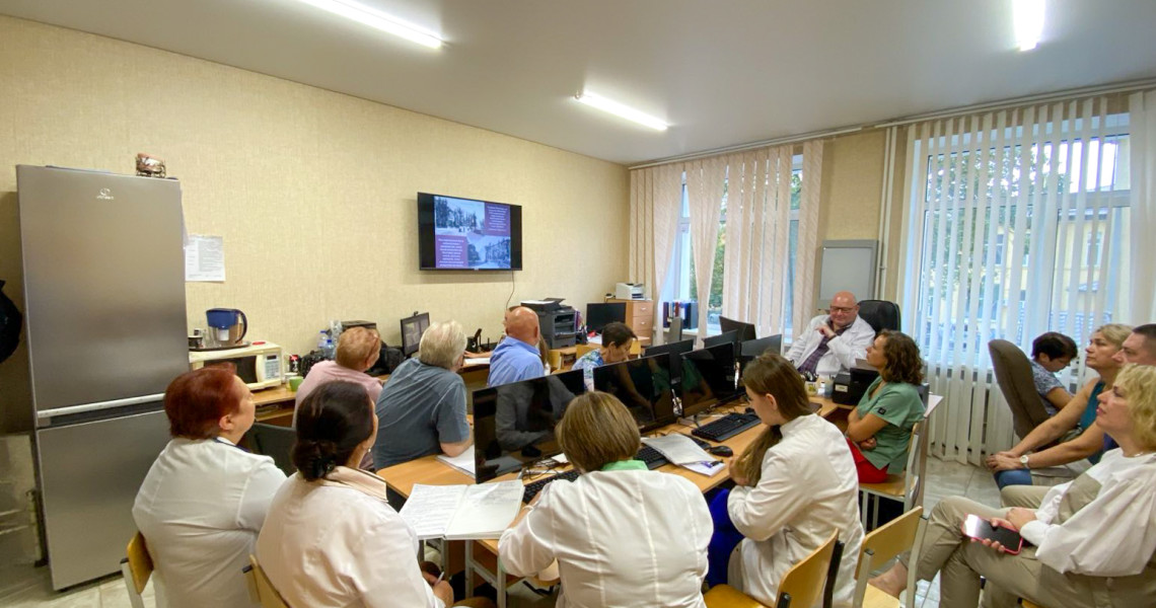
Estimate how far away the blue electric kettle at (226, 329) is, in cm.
304.3
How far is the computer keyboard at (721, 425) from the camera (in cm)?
262.7
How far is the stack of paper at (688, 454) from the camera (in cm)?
222.3
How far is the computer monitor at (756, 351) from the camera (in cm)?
337.3
